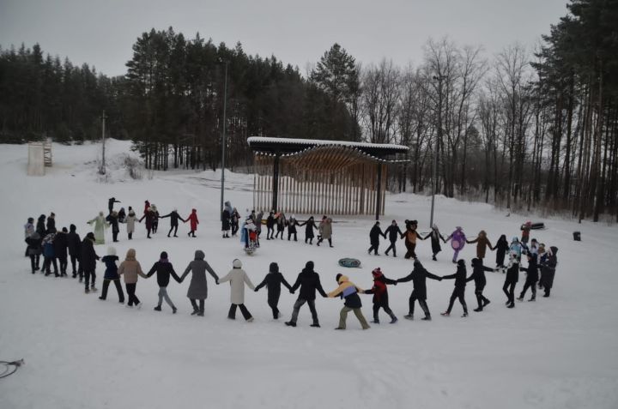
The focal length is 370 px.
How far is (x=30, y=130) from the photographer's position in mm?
58312

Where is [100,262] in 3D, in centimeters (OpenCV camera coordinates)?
(-706, 198, 1254)

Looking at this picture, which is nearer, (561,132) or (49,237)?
(49,237)

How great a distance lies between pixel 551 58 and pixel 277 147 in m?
27.4

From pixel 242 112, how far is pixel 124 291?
46113 mm

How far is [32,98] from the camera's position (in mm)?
69500

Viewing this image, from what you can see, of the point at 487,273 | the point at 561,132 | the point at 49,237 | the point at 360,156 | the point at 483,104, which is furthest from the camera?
the point at 483,104

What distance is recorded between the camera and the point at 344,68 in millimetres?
49906

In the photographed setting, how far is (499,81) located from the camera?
126 feet

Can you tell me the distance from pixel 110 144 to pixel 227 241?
57.6m

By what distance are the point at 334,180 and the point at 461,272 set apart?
1693 centimetres

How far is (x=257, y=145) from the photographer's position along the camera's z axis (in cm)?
2497

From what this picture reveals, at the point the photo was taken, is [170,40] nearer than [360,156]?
No

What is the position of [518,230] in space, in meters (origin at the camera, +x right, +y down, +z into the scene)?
(12.30, 1.51, 21.69)

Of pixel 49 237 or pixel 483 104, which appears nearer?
pixel 49 237

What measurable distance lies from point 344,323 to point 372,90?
149 ft

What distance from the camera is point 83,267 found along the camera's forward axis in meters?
9.55

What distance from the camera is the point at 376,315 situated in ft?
27.9

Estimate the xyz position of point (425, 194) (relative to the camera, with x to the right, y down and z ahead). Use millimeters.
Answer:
(14020, -1242, 44594)

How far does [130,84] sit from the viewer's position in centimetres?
4966

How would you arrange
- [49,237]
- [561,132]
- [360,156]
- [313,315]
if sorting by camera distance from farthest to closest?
[561,132] → [360,156] → [49,237] → [313,315]

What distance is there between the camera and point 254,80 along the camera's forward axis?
56406mm

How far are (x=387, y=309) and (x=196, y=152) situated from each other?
4768 centimetres
